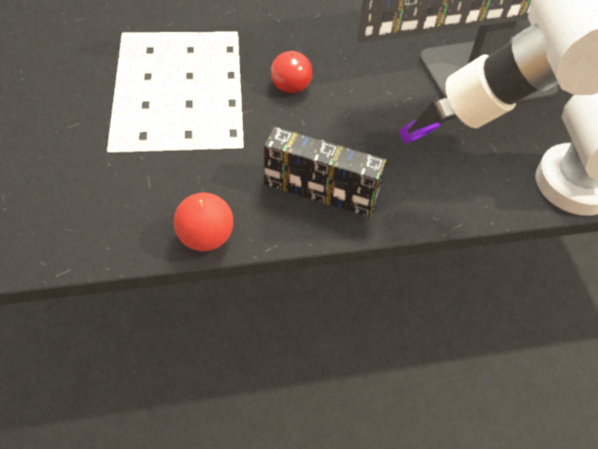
Along the viewing direction, how far away is the box located at [322, 171]?
88.1 cm

Along the viewing direction, how far away is the spot at pixel [198, 121]?
102.7 cm

Along the viewing direction, how far away is the spot at pixel [124, 119]?
102.2 cm

